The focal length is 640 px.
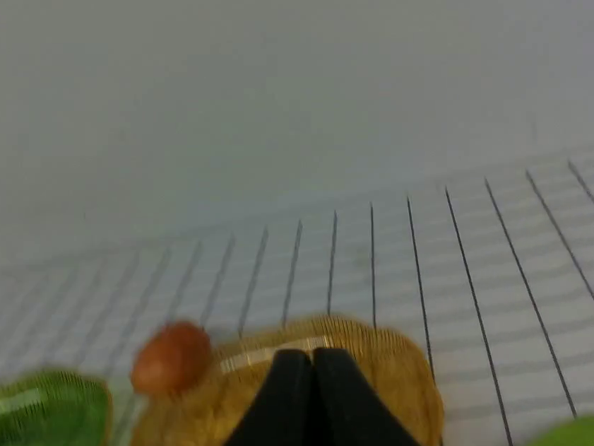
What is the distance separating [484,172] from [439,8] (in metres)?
0.207

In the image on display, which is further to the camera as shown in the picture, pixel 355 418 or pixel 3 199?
pixel 3 199

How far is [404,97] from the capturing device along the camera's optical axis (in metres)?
0.730

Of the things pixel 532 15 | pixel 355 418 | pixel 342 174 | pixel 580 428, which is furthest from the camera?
pixel 342 174

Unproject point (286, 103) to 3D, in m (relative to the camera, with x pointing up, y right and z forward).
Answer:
(0.139, -0.012, 0.744)

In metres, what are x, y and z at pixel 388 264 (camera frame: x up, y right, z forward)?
(-0.047, 0.102, 0.719)

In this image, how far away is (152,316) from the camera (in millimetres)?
750

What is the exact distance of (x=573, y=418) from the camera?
465 mm

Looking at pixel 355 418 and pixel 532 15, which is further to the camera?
pixel 532 15

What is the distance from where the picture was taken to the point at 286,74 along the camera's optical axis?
2.376 feet

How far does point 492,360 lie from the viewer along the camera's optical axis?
1.774 feet

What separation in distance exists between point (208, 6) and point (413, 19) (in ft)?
0.713

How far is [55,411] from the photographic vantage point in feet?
2.011

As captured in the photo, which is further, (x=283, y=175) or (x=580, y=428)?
(x=283, y=175)

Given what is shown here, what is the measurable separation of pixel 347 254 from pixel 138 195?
0.945 feet

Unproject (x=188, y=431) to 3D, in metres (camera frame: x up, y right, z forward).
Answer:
(-0.174, -0.091, 0.534)

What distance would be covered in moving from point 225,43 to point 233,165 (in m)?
0.155

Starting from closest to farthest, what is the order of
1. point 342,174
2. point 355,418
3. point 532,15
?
point 355,418 < point 532,15 < point 342,174

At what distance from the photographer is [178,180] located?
820mm

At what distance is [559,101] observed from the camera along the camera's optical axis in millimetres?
720

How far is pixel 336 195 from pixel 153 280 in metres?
0.259

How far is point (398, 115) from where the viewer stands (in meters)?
0.744

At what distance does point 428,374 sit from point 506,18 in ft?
1.274
